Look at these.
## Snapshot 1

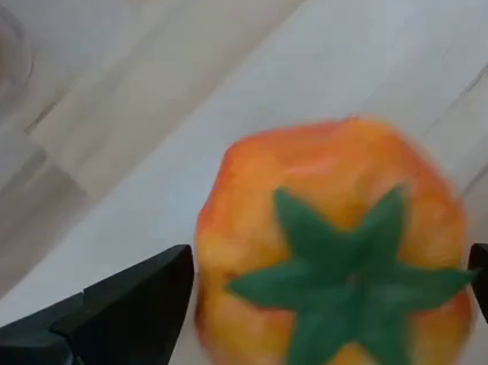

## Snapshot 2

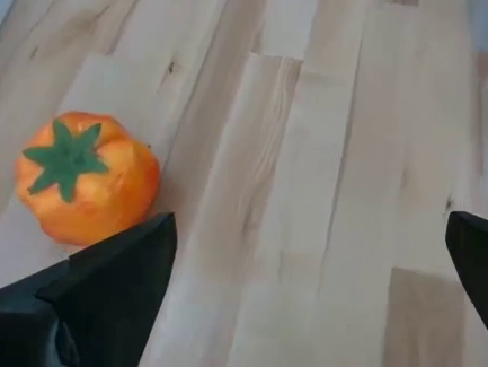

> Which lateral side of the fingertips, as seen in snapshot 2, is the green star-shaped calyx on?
left
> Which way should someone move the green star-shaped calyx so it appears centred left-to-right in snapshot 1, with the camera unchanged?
left
